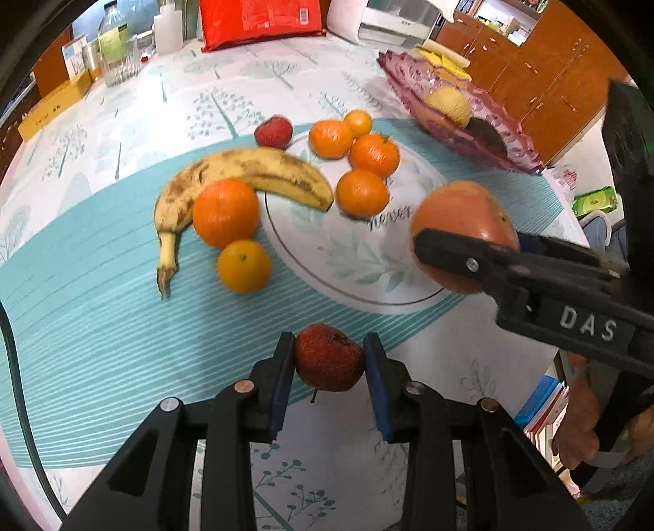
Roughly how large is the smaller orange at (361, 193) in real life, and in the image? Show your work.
Real size ~ 3.9 cm
Edges: (338, 205), (384, 182)
Size in the image = sqrt((384 - 338)**2 + (205 - 182)**2) = 51 px
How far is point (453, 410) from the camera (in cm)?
6.7
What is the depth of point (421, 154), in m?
0.255
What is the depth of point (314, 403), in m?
0.142
